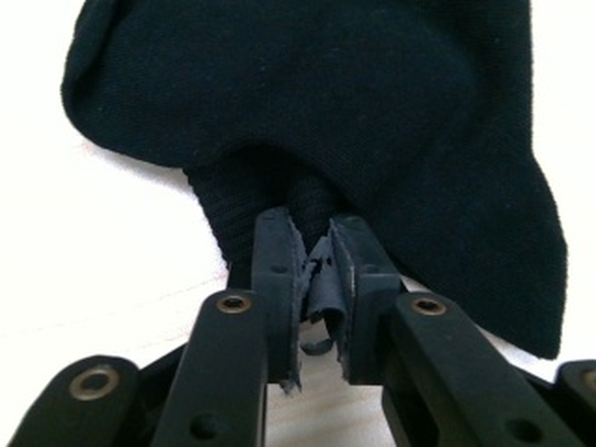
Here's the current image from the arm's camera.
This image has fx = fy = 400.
If I'm looking through this camera, how far away is the crumpled sock near (325, 103)? Answer in inches. Roughly is fine. Leave out the unit. 4
If I'm looking through this camera, how far away is point (116, 261)? Answer in inches. Roughly is fine. Leave out the unit. 4
If I'm looking through this camera, how far away is point (21, 103)? Answer in inches. Roughly is fine. Leave out the unit. 5
If I'm looking through this camera, how far away is point (47, 133)? Answer in inches. Roughly is fine. Leave out the unit. 5
If I'm looking through this camera, how far away is point (326, 403)? Answer in inches. Roughly is fine. Leave out the unit. 4
If I'm looking through this camera, how far away is point (416, 82)? Answer in inches. Roughly is fine. Leave out the unit. 5
